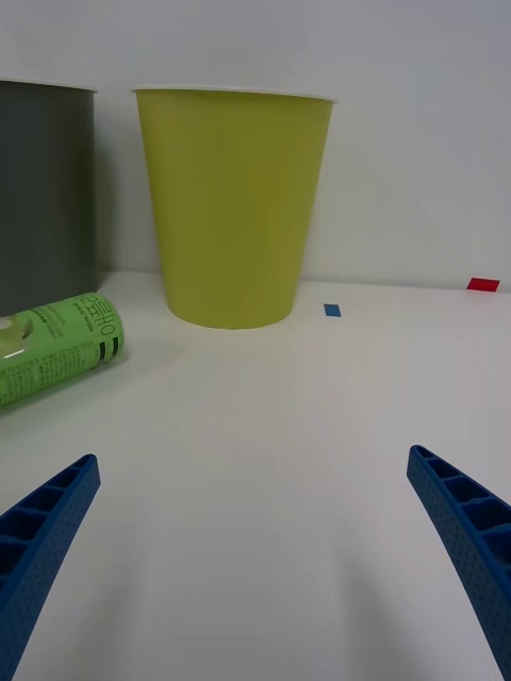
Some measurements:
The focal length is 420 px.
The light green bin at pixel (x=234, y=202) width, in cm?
16.8 centimeters
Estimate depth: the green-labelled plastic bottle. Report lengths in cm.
31.9 centimeters
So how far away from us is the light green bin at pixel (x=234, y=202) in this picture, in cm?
39.0 centimeters
